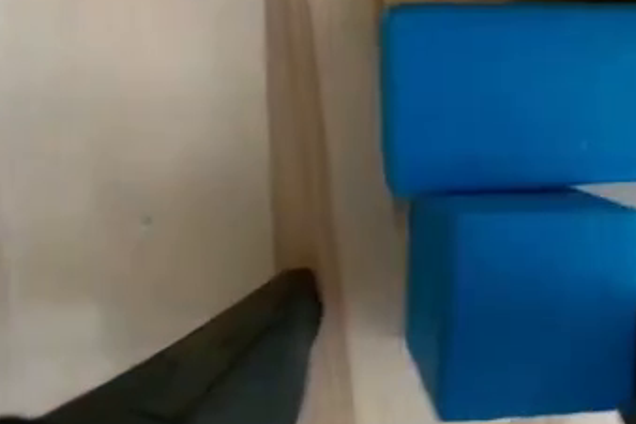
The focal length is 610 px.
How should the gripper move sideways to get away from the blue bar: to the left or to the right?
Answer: Left.
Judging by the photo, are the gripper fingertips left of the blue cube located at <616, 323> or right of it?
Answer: Left.
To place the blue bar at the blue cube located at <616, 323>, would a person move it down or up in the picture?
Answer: Down.
